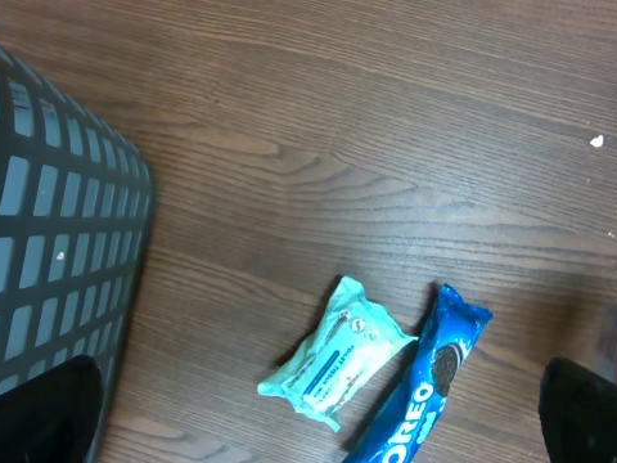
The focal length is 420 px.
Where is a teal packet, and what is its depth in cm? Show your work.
Position in the image: (357, 340)
Endpoints: (298, 412), (381, 305)
Size in pixels = sqrt((381 - 298)^2 + (412 - 305)^2) = 135 px
Physical size ≈ 11.6 cm
Depth = focal length * physical size / size in pixels = 420 * 11.6 / 135 = 36.1 cm
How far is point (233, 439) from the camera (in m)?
0.396
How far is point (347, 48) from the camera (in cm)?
38.8
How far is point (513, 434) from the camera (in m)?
0.387
